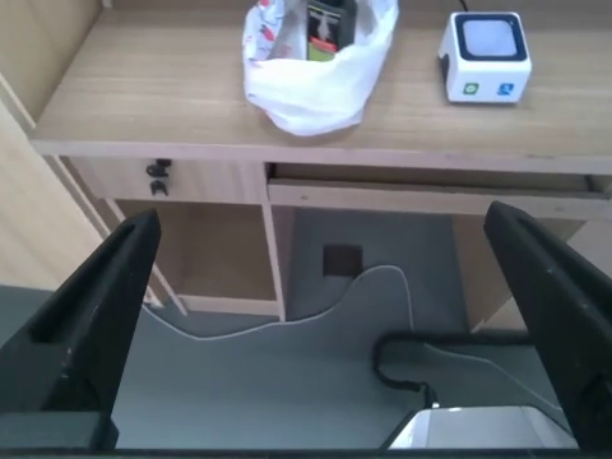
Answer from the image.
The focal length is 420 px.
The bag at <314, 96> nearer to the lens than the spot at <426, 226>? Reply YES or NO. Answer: YES
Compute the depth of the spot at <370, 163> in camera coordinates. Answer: Roughly 56.1 centimetres from the viewpoint.
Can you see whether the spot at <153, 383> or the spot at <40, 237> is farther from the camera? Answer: I'd go with the spot at <153, 383>.
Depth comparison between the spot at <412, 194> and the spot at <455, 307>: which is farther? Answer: The spot at <455, 307>, I'd say.
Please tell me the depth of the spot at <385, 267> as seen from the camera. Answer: Estimated at 126.0 centimetres.
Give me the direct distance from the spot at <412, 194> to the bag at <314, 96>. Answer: Roughly 22.6 centimetres.
